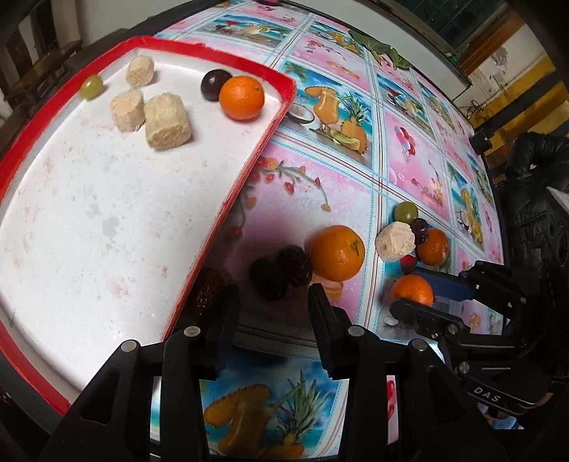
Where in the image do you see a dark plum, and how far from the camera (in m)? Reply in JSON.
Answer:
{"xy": [215, 84], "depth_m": 0.142}

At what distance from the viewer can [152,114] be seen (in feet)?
0.368

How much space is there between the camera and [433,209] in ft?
0.700

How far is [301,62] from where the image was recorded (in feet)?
0.726

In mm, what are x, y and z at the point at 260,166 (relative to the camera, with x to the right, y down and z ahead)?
(-10, -49, 158)

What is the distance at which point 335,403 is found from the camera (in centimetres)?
12.1

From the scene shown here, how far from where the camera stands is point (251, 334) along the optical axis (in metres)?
0.123

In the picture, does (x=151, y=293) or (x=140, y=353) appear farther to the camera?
(x=151, y=293)

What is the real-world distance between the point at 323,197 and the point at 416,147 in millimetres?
198

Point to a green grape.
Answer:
(91, 87)

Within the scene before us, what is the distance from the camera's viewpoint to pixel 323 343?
79mm

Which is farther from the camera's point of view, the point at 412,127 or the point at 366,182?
the point at 412,127

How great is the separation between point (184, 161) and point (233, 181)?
38 mm

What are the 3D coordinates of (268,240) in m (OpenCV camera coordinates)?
(-0.004, 0.005, 0.144)

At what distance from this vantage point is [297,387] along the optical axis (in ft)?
0.391

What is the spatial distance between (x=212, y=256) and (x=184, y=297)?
39 mm

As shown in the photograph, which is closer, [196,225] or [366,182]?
[196,225]

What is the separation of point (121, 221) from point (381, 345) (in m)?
0.152

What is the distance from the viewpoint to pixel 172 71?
158mm
